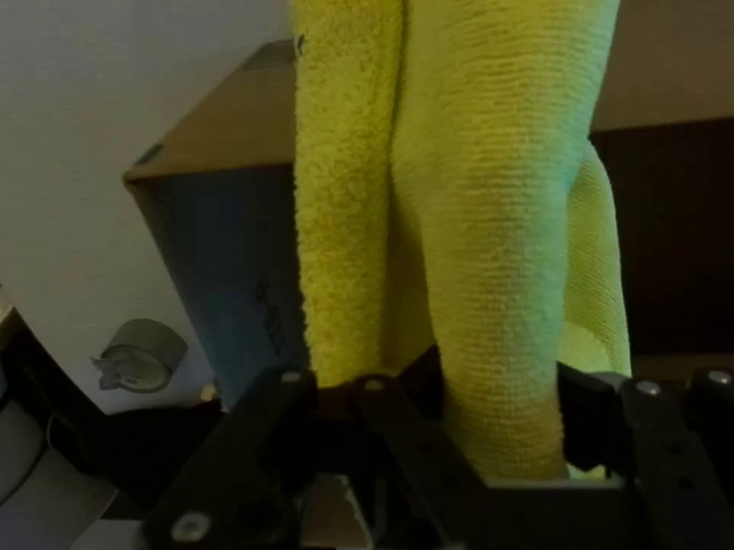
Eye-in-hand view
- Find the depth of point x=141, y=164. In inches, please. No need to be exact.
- 12 inches
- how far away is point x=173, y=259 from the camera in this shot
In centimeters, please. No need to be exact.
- 32 centimeters
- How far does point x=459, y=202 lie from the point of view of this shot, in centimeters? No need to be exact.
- 13 centimeters
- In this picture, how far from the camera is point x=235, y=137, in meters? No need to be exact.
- 0.31 meters
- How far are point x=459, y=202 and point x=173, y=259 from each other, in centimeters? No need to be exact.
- 23 centimeters
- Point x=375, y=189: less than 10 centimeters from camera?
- no
